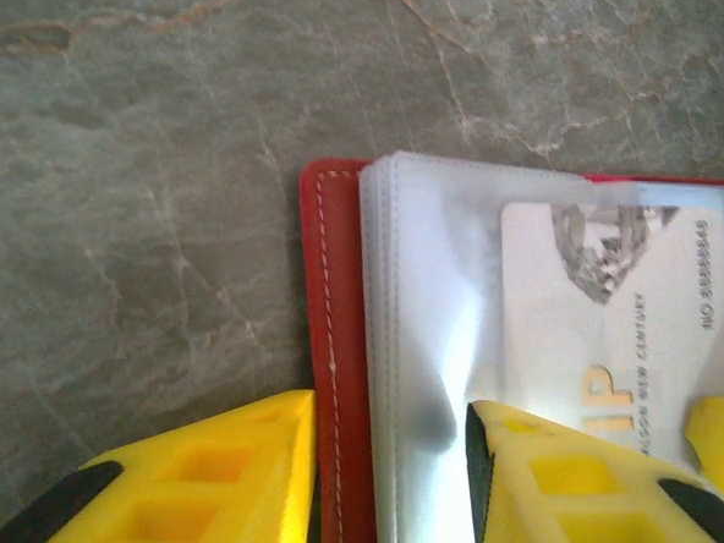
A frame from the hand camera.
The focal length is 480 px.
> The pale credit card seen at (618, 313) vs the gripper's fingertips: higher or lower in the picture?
Higher
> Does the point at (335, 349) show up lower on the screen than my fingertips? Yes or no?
No
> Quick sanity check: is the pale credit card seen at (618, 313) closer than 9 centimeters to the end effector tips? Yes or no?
Yes
